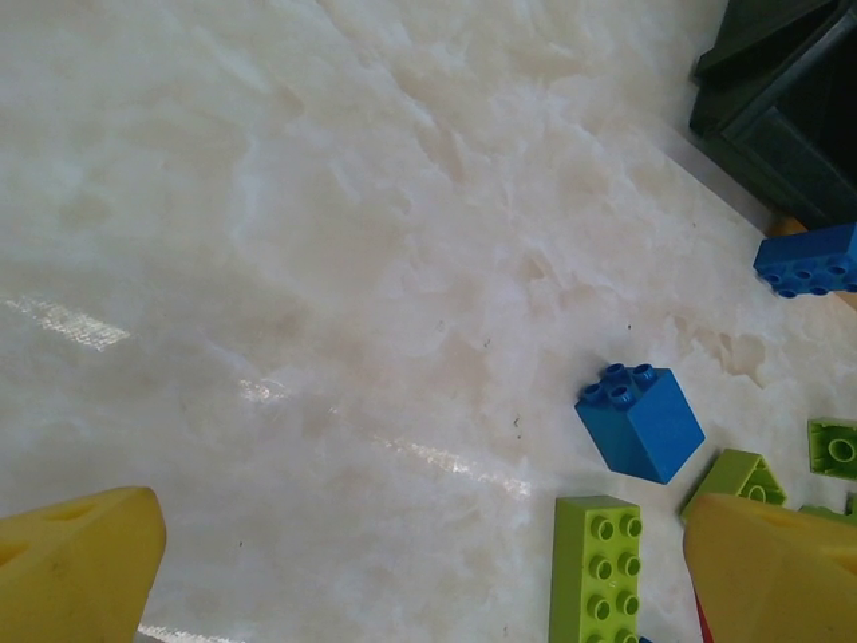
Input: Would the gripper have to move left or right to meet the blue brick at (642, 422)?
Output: Right, judging by the image.
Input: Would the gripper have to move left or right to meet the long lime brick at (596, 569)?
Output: Right, judging by the image.
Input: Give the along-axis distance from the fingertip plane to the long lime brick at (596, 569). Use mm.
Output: 80 mm ahead.
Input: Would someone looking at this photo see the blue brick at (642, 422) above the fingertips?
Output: Yes.
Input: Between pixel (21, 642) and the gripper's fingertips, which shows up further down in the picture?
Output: Pixel (21, 642) is further down in the picture.
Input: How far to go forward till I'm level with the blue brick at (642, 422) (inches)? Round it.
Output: The blue brick at (642, 422): 4 in.
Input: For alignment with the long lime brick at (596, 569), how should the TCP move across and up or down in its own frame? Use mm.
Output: Shift 71 mm right and 112 mm down.
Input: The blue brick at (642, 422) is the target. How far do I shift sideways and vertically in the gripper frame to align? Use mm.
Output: Move the gripper 90 mm right and 59 mm down.
